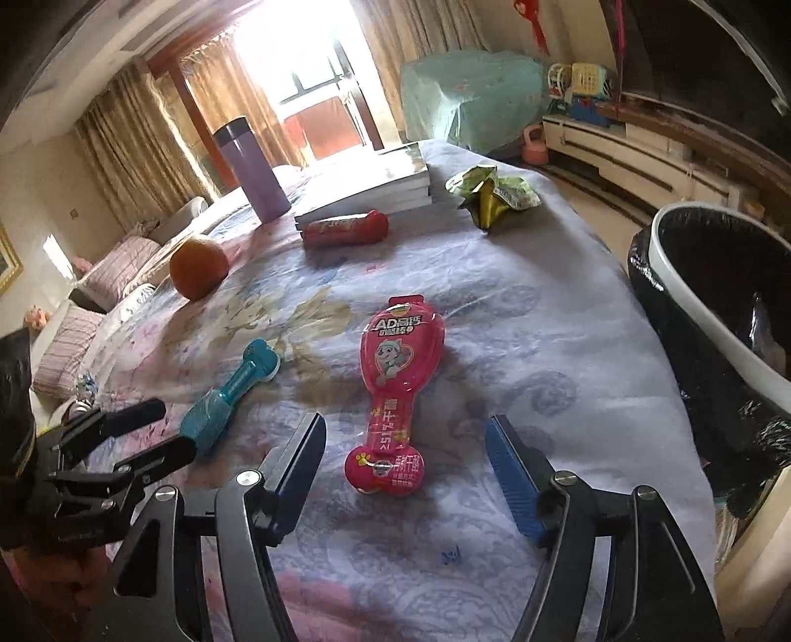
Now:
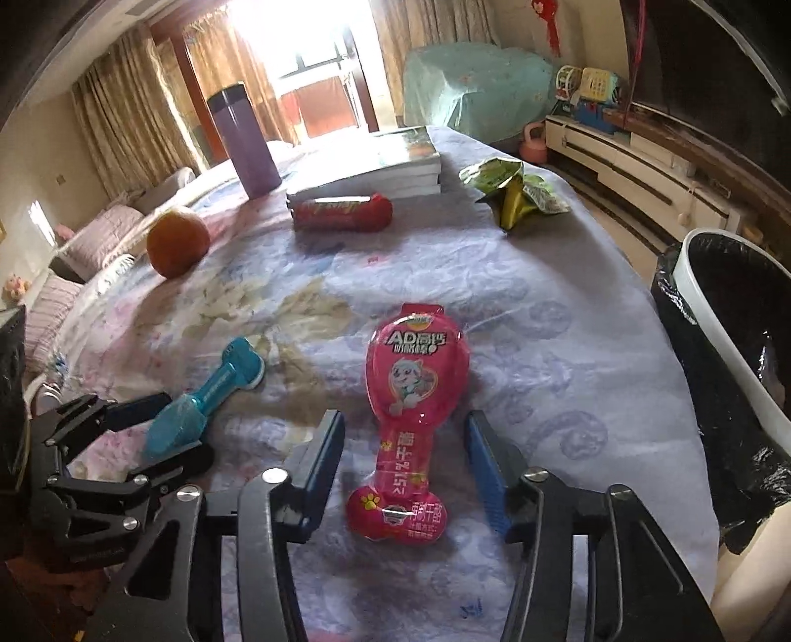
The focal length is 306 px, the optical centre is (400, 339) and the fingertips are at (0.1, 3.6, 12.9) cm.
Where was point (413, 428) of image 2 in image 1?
[396, 395]
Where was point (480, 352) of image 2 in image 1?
[457, 332]
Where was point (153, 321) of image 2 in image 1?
[180, 338]
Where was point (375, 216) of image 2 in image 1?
[372, 230]
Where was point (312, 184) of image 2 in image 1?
[317, 205]
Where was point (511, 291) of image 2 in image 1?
[486, 281]
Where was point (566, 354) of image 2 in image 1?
[535, 328]
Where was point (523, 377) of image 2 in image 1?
[495, 349]
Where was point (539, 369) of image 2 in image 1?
[509, 342]
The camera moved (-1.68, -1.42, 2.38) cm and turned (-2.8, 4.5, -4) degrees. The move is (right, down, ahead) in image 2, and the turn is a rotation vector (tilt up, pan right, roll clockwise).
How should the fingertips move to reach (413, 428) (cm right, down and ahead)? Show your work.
Match in image 1: (396, 395)
Lens distortion: small
Corrected for the turn = (396, 395) rotated by (2.8, -4.5, 4) degrees = (369, 379)
Parallax in y = 379 - 428 = -49 px
Pixels from centre = 379 - 339 = 40 px
Depth = (focal length * move down - pixels from centre * move ahead) / parallax = (306 * (-1.42) - 40 * 2.38) / (-49) = (-434.52 - 95.2) / (-49) = -529.72 / (-49) = 10.8 cm
Right of the camera: about 0.5 cm
Down from the camera: about 3.3 cm
Offset = (right, down, depth) - fingertips = (0.5, 3.3, 10.8) - (0.1, 3.6, 12.9) = (0.4, -0.3, -2.1) cm
Between the fingers? yes
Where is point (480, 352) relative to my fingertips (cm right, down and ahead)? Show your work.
Match in image 1: (457, 332)
Lens distortion: small
Corrected for the turn = (457, 332) rotated by (2.8, -4.5, 4) degrees = (433, 320)
Parallax in x = 433 - 480 = -47 px
Pixels from centre = 433 - 400 = 33 px
Depth = (focal length * move right - pixels from centre * move ahead) / parallax = (306 * (-1.68) - 33 * 2.38) / (-47) = (-514.08 - 78.54) / (-47) = -592.62 / (-47) = 12.6 cm
Right of the camera = (x - centre x) * depth / focal length = (480 - 400) * 12.6 / 306 = 3.3 cm
Down from the camera = (y - centre y) * depth / focal length = (352 - 339) * 12.6 / 306 = 0.5 cm
Offset = (right, down, depth) - fingertips = (3.3, 0.5, 12.6) - (0.1, 3.6, 12.9) = (3.2, -3.1, -0.3) cm
Between the fingers? no
